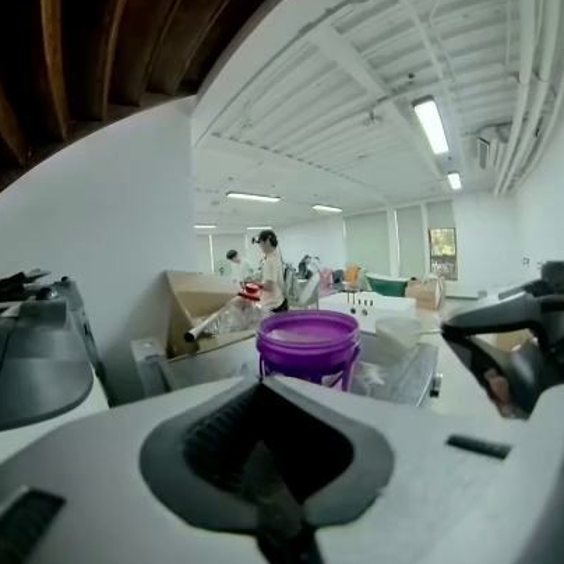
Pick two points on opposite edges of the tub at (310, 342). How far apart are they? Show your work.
Real size ≈ 14.6 cm
Opposite edges: (256, 338), (358, 353)
Apparent size = √((358 - 256)² + (353 - 338)²) = 103 px
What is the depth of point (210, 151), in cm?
219.2
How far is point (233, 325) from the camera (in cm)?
104.6
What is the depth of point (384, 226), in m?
4.954
